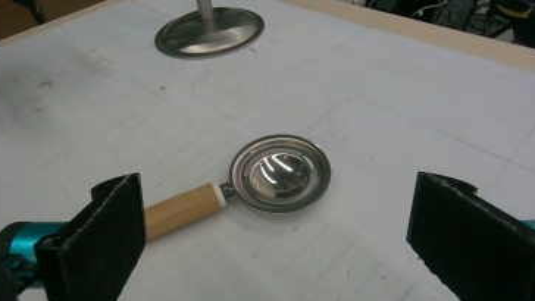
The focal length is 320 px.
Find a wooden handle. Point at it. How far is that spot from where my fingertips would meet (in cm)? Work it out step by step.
Where the fingertips would meet: at (267, 194), depth ~ 11.2 cm
Wooden handle: at (193, 204), depth ~ 21.0 cm
Forward = object depth - fingertip depth = 21.0 - 11.2 = 9.8 cm
Right of the fingertips ~ -4.1 cm
Down from the fingertips ~ 1.3 cm
Straight-line distance = sqrt(forward**2 + right**2 + down**2) = sqrt(9.8**2 + (-4.1)**2 + 1.3**2) = 10.7 cm
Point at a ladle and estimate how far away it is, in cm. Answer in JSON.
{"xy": [279, 169], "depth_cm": 23.3}
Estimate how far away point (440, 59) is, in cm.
31.8
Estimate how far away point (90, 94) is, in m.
0.355
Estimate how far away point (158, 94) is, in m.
0.339
